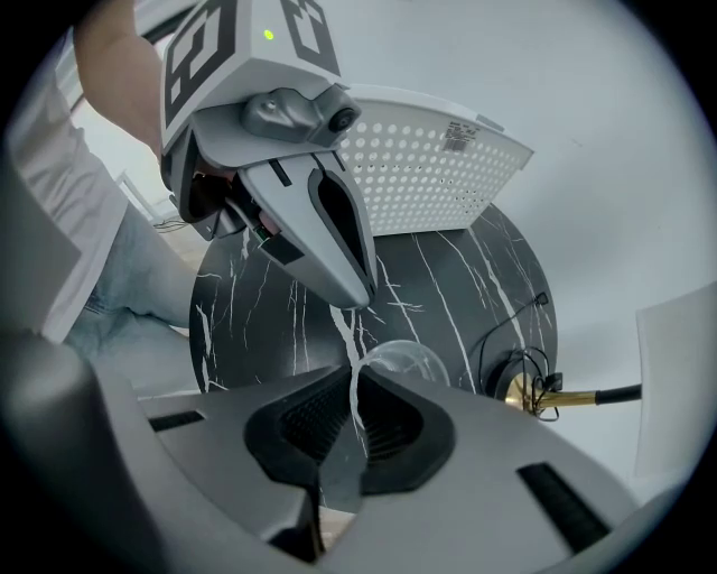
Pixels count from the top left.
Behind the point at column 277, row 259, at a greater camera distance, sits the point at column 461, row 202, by 7 inches.
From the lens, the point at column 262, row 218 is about 3 inches away.
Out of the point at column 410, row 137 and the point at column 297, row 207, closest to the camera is the point at column 297, row 207.
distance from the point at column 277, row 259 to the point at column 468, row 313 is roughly 11 inches
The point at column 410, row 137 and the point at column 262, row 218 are 7 inches apart.
